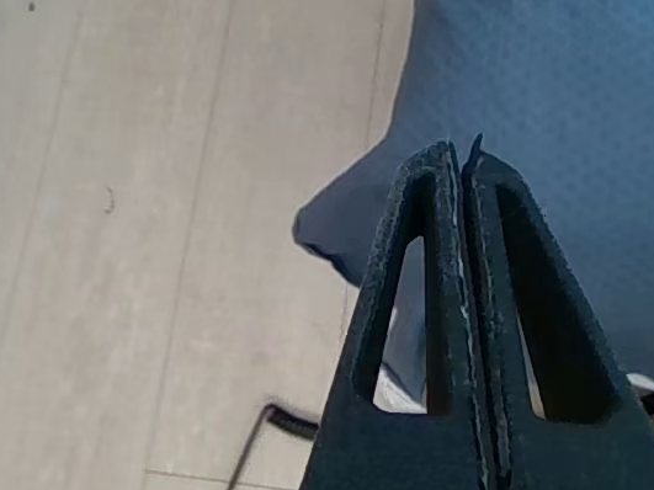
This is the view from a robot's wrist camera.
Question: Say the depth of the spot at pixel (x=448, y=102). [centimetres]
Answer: Roughly 39.3 cm

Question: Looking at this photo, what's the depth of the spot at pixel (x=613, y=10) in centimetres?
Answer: Roughly 37.3 cm

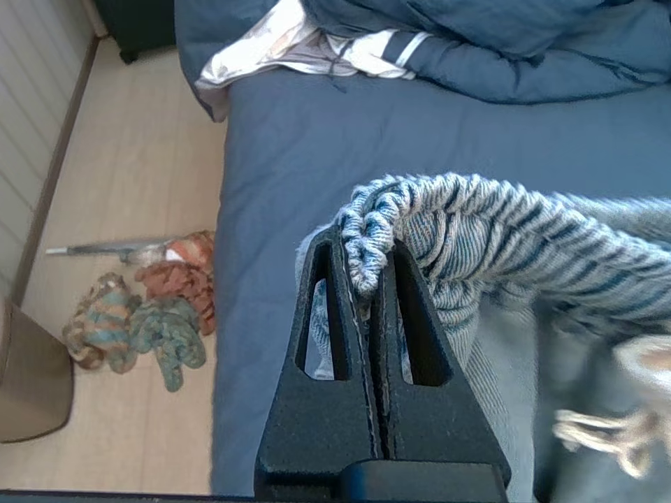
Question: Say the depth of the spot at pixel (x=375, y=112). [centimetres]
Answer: Roughly 73.4 cm

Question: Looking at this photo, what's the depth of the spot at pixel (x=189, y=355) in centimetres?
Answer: Roughly 105.2 cm

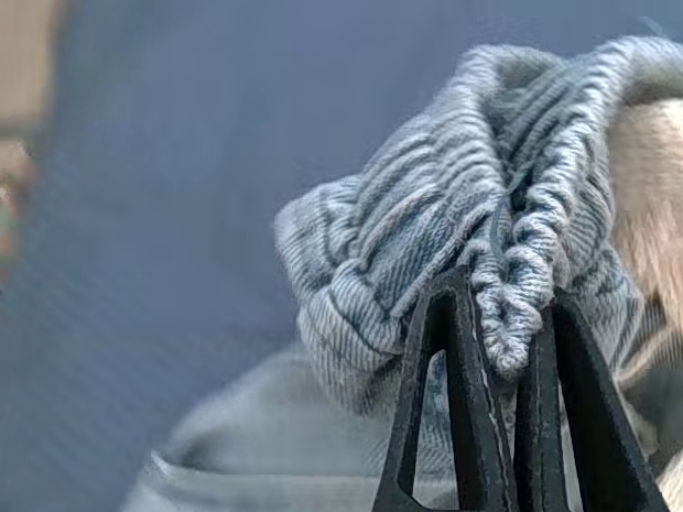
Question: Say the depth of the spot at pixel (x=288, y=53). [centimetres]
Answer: Roughly 37.3 cm

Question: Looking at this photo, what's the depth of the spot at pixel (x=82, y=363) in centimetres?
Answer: Roughly 32.1 cm

